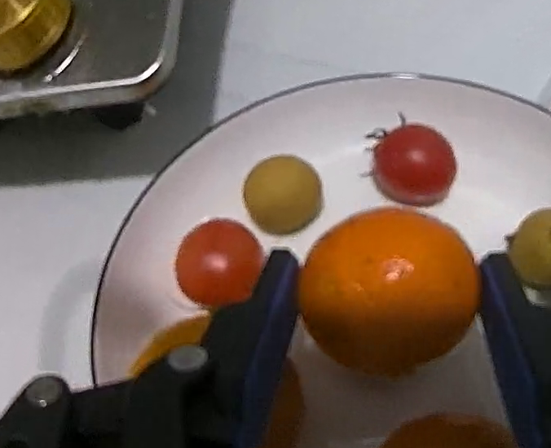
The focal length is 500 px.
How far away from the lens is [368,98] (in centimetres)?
17.5

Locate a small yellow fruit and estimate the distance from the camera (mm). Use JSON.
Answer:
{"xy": [541, 248], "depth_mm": 133}

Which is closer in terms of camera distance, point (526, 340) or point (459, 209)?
point (526, 340)

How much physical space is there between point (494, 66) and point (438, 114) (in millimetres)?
78

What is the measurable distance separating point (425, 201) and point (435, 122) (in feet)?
0.10

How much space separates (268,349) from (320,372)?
0.181 feet

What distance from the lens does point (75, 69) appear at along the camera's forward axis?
15.0 cm

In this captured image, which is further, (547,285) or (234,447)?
(547,285)

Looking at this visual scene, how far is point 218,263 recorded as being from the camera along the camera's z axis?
0.14 metres

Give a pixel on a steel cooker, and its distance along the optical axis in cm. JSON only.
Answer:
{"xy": [5, 6], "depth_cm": 13.5}

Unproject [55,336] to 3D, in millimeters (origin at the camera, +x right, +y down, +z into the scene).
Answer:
(-82, 44, 170)

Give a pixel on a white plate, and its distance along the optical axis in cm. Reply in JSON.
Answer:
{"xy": [517, 120], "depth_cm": 16.0}

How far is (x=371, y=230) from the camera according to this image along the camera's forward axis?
109 millimetres

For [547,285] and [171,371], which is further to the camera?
[547,285]

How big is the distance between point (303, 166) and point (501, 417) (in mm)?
100

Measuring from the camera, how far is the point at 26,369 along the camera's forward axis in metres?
0.16

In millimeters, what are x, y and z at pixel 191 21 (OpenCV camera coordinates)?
(-53, -115, 272)

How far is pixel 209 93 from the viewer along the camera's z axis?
0.763ft

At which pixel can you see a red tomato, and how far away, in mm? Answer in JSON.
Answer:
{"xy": [413, 163], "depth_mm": 157}

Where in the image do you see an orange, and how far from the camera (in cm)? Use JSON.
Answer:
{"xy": [389, 288], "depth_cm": 10.3}

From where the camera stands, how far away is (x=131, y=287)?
14.7cm

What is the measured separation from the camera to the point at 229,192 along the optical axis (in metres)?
0.17
